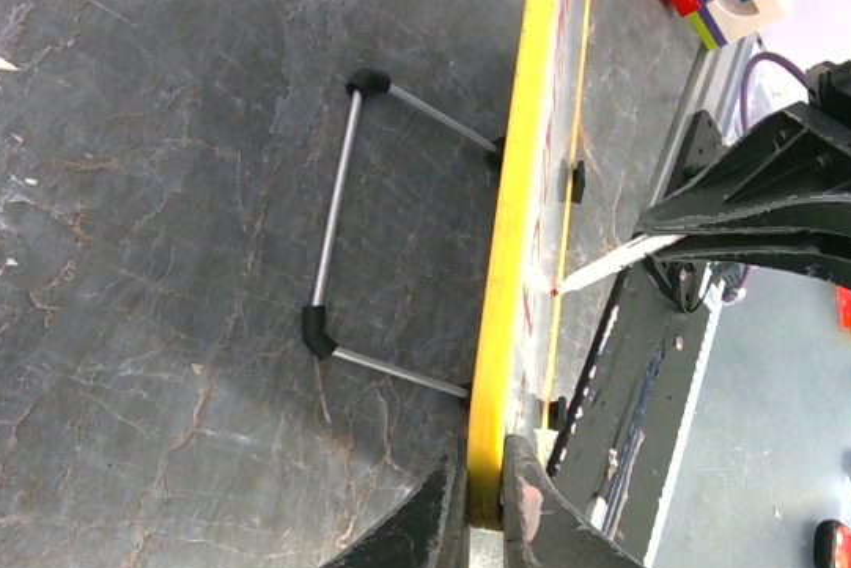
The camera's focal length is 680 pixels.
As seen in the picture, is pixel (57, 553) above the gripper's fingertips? No.
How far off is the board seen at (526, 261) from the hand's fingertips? Looks like 4.3 centimetres.
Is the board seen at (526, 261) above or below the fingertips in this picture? In the picture, the board seen at (526, 261) is above the fingertips.
